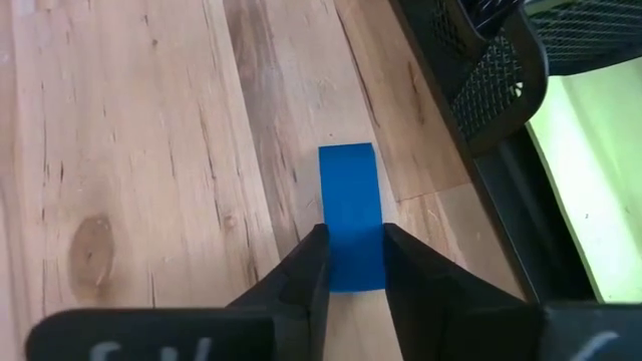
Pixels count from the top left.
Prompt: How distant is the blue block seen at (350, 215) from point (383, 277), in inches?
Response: 0.8 in

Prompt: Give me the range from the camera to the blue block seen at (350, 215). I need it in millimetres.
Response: 98 mm

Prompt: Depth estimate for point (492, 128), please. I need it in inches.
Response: 3.9 in

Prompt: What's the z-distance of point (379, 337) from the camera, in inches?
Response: 4.1 in

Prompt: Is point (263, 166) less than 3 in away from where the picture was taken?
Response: no

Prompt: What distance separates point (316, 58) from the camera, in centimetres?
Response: 12.5 cm

